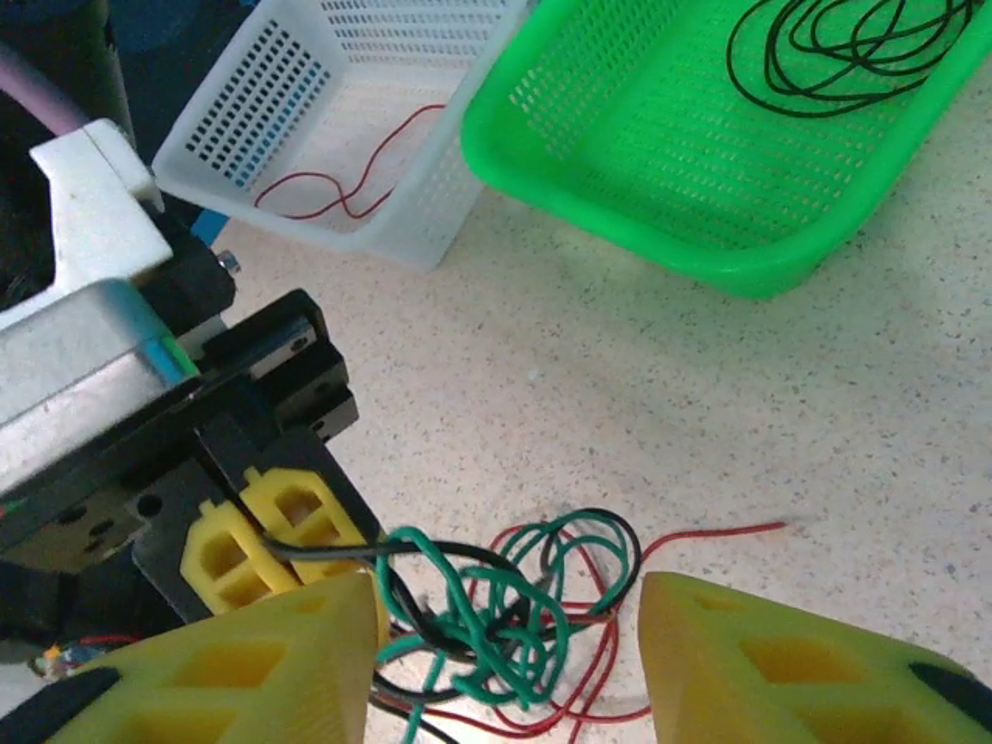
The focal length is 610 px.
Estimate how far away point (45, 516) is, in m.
0.15
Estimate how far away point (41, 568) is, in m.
0.16
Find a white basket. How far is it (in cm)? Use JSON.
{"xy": [315, 81], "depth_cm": 66.2}
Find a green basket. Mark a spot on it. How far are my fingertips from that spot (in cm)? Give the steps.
Where the fingertips would meet: pixel (507, 603), depth ≈ 9.3 cm
Green basket: pixel (608, 120), depth ≈ 46.5 cm
Forward = object depth − fingertip depth = 46.5 − 9.3 = 37.2 cm
Right of the fingertips ≈ 8.3 cm
Down from the fingertips ≈ -23.3 cm
Distance = √(forward² + right² + down²) = √(37.2² + 8.3² + (-23.3)²) = 44.7 cm
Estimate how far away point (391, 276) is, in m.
0.53
